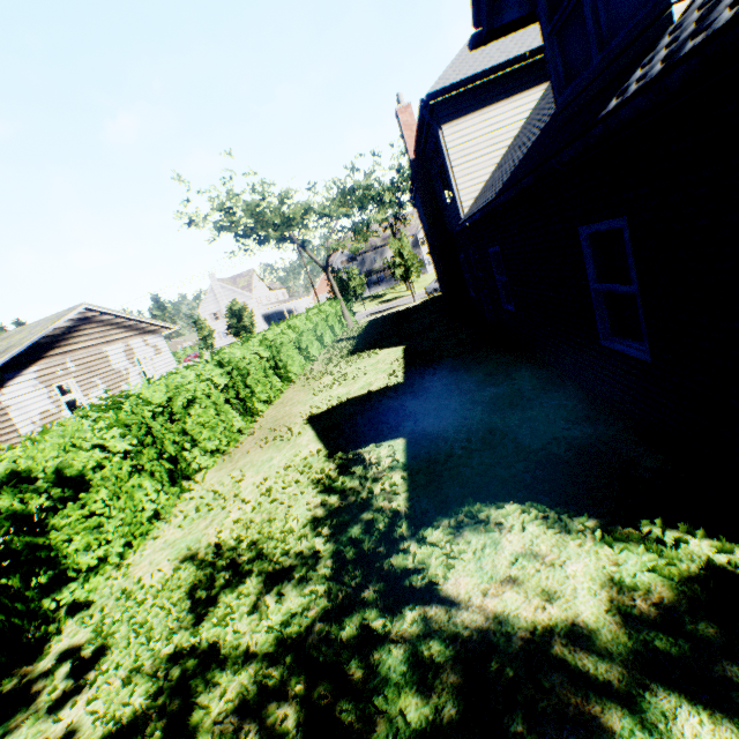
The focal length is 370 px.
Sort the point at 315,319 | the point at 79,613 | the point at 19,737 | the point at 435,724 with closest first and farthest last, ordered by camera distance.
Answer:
the point at 435,724 < the point at 19,737 < the point at 79,613 < the point at 315,319

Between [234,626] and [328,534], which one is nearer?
[234,626]

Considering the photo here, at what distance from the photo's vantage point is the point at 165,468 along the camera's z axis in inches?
298

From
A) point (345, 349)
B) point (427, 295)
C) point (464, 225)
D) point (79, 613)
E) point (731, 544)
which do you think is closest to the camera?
point (731, 544)

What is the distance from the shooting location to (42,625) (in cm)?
512

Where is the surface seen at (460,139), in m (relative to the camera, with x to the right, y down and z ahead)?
(2.59, -6.59, 10.56)

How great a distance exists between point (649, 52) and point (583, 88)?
126 cm

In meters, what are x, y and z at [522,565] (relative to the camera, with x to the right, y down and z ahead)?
(1.33, 1.70, 3.21)

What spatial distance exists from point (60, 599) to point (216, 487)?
2.78 m

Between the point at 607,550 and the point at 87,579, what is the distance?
7.03 m

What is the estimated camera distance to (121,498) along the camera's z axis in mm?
6723

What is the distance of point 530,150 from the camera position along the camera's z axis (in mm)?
5980

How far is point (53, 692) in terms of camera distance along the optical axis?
392cm

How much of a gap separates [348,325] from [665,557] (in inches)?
1150

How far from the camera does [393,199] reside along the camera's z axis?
3014cm

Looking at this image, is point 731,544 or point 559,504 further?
point 559,504

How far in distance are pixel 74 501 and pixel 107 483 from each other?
2.21 feet

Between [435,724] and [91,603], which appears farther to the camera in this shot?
[91,603]

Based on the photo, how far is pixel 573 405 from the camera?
5.82 meters

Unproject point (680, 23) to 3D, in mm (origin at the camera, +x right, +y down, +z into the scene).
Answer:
(2237, -2486, 2656)

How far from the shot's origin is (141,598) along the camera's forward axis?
16.2ft

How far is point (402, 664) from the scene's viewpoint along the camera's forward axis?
2.77 m

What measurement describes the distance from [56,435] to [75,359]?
46.6 ft
